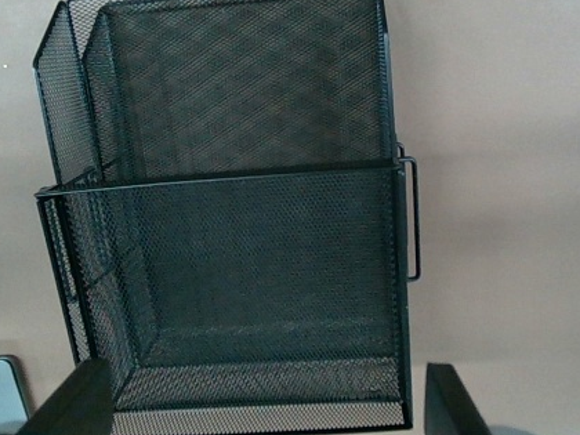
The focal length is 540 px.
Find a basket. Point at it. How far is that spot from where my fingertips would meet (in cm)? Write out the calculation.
Where the fingertips would meet: pixel (273, 376), depth: about 16.4 cm
Basket: pixel (224, 213), depth: about 51.4 cm
Ahead = object depth - fingertip depth = 51.4 - 16.4 = 35.0 cm
Right of the fingertips: about -7.0 cm
Down from the fingertips: about -2.9 cm
Straight-line distance = sqrt(ahead^2 + right^2 + down^2) = sqrt(35.0^2 + (-7.0)^2 + (-2.9)^2) = 35.8 cm
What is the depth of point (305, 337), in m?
0.53
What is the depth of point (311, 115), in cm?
49.3
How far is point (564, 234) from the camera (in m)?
0.51
